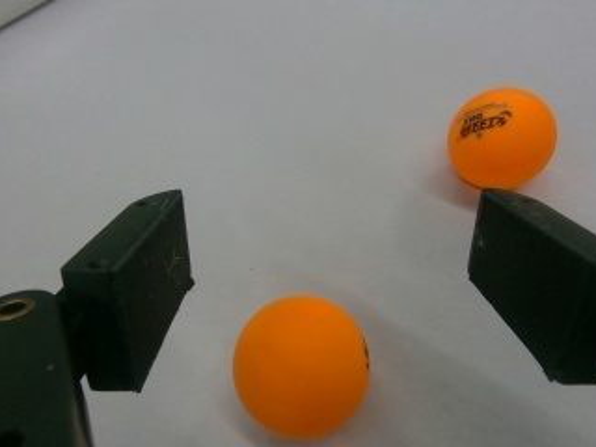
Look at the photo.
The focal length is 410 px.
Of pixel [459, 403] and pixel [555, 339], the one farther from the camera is pixel [459, 403].
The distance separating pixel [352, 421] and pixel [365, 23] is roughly 0.238 m.
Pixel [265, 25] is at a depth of 0.279 m.
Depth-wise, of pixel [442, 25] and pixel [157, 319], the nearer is pixel [157, 319].
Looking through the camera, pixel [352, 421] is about 0.124 m away.
